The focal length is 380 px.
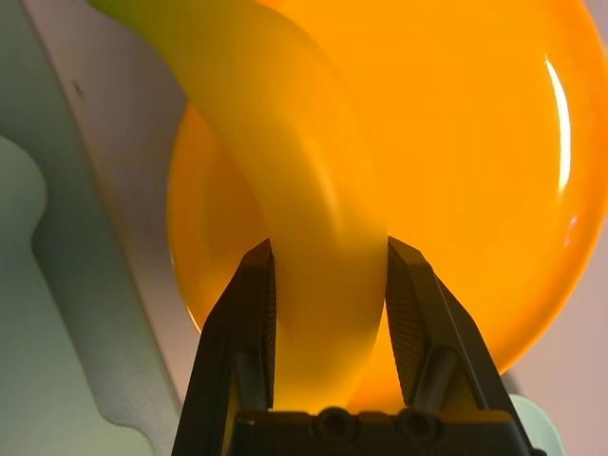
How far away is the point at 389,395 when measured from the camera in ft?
0.510

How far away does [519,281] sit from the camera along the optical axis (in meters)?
0.184

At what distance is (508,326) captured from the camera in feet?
0.617

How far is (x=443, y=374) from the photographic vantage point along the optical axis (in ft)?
0.257

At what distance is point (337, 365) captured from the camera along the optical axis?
0.115 meters

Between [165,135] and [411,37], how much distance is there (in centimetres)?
10.2

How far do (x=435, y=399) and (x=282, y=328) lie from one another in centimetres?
4.6

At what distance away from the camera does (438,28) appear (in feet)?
0.497

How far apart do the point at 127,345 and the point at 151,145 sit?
6.4 centimetres

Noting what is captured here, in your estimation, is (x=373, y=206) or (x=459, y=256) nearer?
(x=373, y=206)

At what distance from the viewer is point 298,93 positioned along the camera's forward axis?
92 millimetres

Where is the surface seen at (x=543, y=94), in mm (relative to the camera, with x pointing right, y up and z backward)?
(112, 61, -169)

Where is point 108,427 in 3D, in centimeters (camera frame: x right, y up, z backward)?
(-5.9, -6.2, -11.5)

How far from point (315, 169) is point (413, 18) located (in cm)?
10.0

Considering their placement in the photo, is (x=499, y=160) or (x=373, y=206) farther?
(x=499, y=160)

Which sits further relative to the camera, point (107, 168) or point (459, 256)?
point (459, 256)

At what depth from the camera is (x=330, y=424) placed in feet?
0.203

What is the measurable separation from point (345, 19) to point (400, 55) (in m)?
0.025

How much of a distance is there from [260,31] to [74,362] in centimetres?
10.8

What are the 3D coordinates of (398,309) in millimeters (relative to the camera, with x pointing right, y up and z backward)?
(28, -23, -103)

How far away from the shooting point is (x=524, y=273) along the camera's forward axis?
0.184 m
